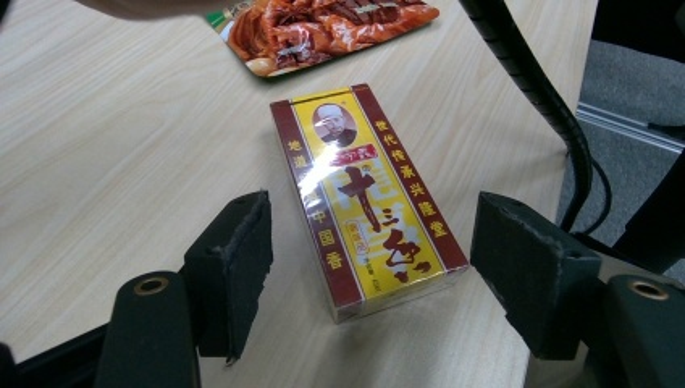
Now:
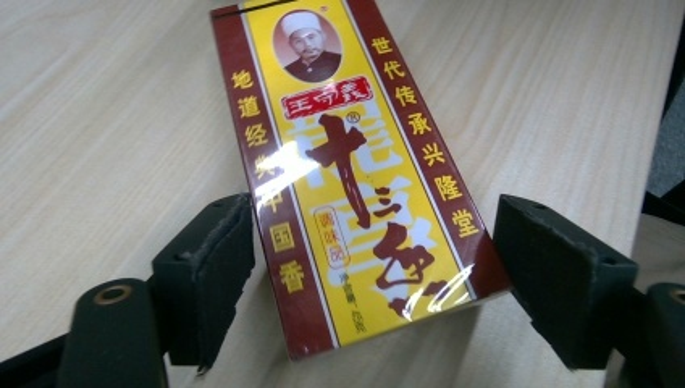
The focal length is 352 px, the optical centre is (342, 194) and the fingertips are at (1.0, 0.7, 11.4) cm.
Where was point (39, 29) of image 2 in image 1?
[144, 111]
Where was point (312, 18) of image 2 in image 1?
[337, 108]
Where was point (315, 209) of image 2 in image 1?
[346, 221]
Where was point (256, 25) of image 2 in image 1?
[301, 112]
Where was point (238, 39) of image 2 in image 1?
[290, 120]
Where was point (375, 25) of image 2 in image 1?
[376, 113]
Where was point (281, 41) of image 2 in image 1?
[318, 122]
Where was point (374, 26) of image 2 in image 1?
[376, 114]
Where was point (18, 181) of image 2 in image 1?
[134, 209]
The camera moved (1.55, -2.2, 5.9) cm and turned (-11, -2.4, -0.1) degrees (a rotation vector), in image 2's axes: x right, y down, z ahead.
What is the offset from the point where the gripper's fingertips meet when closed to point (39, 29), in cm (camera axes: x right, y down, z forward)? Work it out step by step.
Match in image 1: (144, 111)
Lens distortion: small
With the camera's turn undone = (144, 111) rotated by (11, 2.4, 0.1) degrees = (151, 38)
Parallax in x = 151 - 39 = 112 px
Pixels from centre = 151 - 342 = -191 px
Depth = (focal length × move right - pixels from centre × move ahead) / parallax = (352 × 1.55 - (-191) × 5.9) / 112 = (545.6 - (-1126.9)) / 112 = 1672.5 / 112 = 14.9 cm
Right of the camera = (x - centre x) × depth / focal length = (39 - 342) × 14.9 / 352 = -12.8 cm
Down from the camera = (y - centre y) × depth / focal length = (29 - 194) × 14.9 / 352 = -7.0 cm
From the fingertips = (right, down, depth) - fingertips = (-12.8, -7.0, 14.9) - (1.0, 0.7, 11.4) = (-13.8, -7.7, 3.5) cm
Between the fingers? no
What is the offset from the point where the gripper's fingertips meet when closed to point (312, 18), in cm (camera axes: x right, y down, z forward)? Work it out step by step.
Match in image 1: (337, 108)
Lens distortion: small
With the camera's turn undone = (337, 108) rotated by (11, 2.4, 0.1) degrees = (352, 32)
Parallax in x = 352 - 312 = 40 px
Pixels from centre = 352 - 342 = 10 px
Depth = (focal length × move right - pixels from centre × move ahead) / parallax = (352 × 1.55 - 10 × 5.9) / 40 = (545.6 - 59) / 40 = 486.6 / 40 = 12.2 cm
Right of the camera = (x - centre x) × depth / focal length = (312 - 342) × 12.2 / 352 = -1.0 cm
Down from the camera = (y - centre y) × depth / focal length = (18 - 194) × 12.2 / 352 = -6.1 cm
From the fingertips = (right, down, depth) - fingertips = (-1.0, -6.1, 12.2) - (1.0, 0.7, 11.4) = (-2.0, -6.8, 0.8) cm
Between the fingers? no
